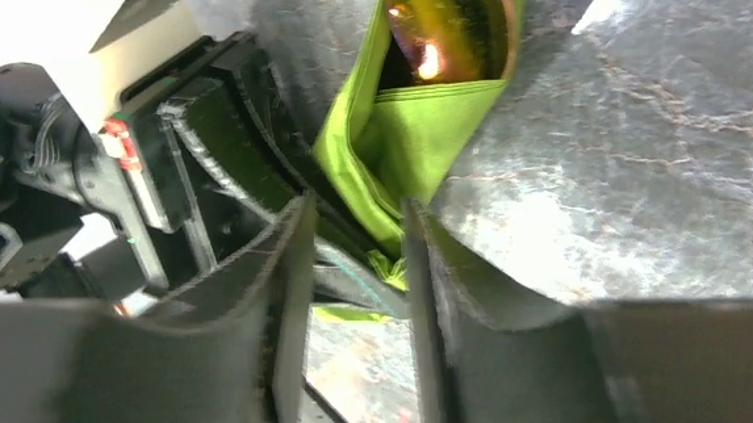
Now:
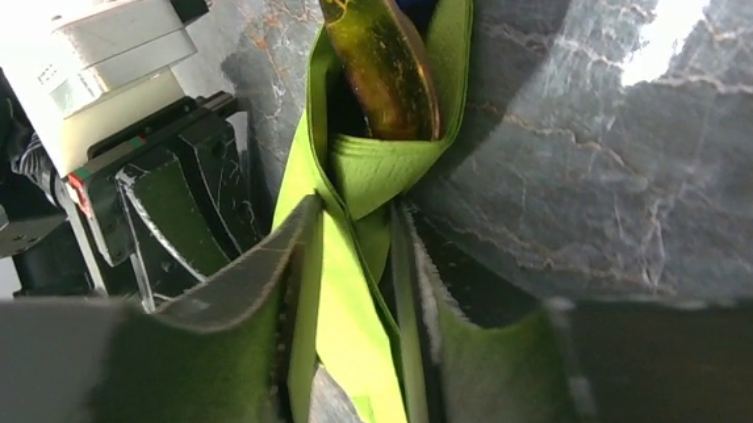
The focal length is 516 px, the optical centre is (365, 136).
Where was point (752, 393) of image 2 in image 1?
on the gripper
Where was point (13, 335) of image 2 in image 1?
on the gripper
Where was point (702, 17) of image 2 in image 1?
out of view
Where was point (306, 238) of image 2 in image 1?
on the gripper
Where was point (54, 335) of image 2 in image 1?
on the gripper
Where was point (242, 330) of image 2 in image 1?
on the gripper
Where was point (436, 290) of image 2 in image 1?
on the gripper
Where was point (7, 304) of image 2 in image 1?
on the gripper
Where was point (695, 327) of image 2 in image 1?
on the gripper
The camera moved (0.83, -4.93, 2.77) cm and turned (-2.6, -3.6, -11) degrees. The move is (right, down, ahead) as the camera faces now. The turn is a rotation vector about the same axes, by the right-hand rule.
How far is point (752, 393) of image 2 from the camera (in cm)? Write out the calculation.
Same point in image 1: it moves with the camera, so can't triangulate
Depth: about 3.0 cm
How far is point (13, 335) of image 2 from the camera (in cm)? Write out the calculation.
Same point in image 1: it moves with the camera, so can't triangulate
Depth: about 3.3 cm
